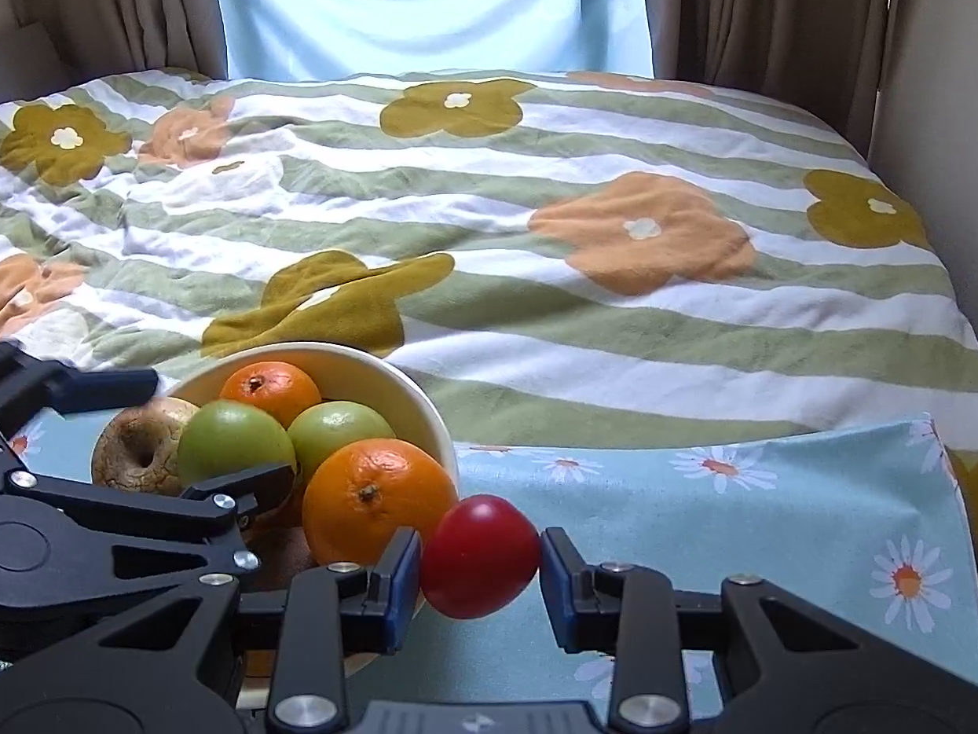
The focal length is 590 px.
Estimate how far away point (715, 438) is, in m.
0.50
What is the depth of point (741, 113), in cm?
93.3
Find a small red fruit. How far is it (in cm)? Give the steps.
Location: (480, 556)
Opposite edges: (431, 605), (522, 514)
Apparent size = √((522 − 431)² + (605 − 514)²) = 129 px
Real size ≈ 3.2 cm
Distance = focal length × real size ÷ apparent size = 590 × 3.2 ÷ 129 = 14.6 cm
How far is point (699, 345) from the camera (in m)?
0.58
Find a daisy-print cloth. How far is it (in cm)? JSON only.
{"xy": [741, 515], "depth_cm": 27.2}
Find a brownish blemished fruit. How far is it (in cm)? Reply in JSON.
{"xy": [141, 441], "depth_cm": 24.7}
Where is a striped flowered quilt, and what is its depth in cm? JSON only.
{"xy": [546, 250], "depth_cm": 68.7}
